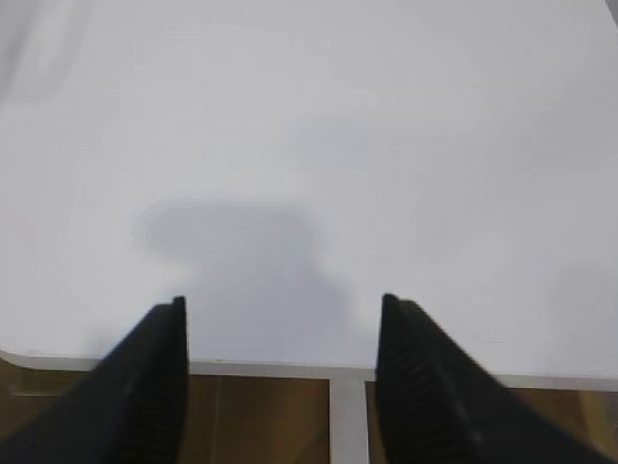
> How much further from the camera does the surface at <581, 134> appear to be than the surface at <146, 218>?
7.0 cm.
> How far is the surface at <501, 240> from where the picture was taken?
38.5 cm.
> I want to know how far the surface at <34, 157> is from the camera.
38.7 cm.
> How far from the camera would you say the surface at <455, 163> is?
41.6 cm.
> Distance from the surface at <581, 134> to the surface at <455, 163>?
9.7 cm.
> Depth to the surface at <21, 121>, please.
40.2 cm.
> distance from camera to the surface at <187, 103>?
42.4 cm.
